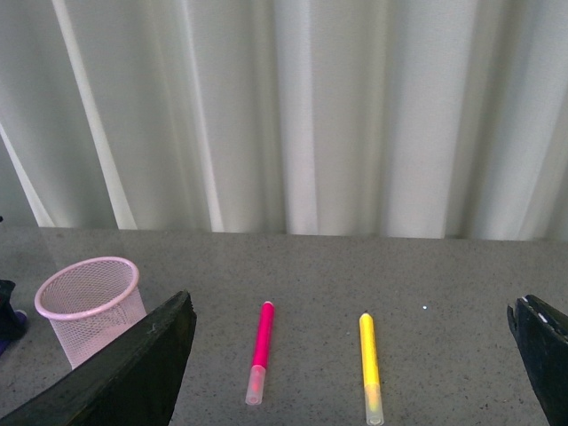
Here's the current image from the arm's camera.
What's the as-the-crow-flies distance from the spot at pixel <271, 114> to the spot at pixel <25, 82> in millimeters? 352 mm
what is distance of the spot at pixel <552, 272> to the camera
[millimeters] 536 mm
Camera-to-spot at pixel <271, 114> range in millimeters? 604 mm
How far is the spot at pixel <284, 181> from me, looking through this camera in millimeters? 639 mm
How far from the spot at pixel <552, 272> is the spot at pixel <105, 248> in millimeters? 669 mm
